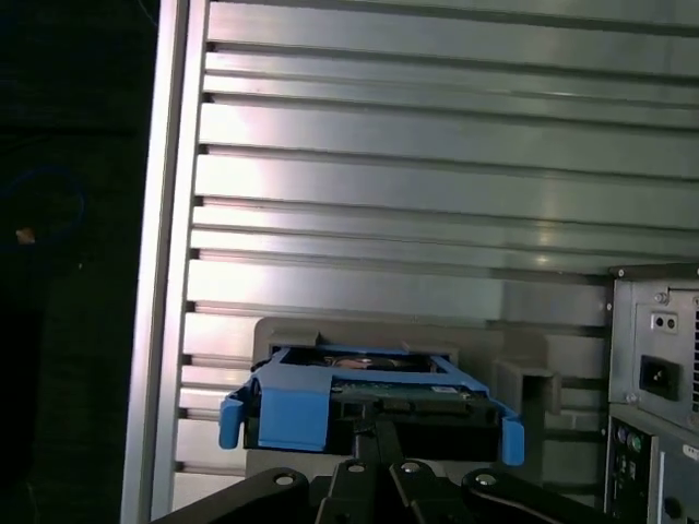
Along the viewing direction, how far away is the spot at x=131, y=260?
Its depth is about 44.2 in.
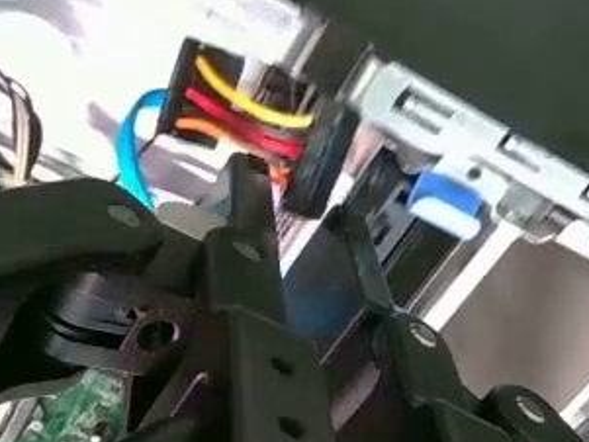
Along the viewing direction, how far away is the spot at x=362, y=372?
Its depth is about 4.9 in.
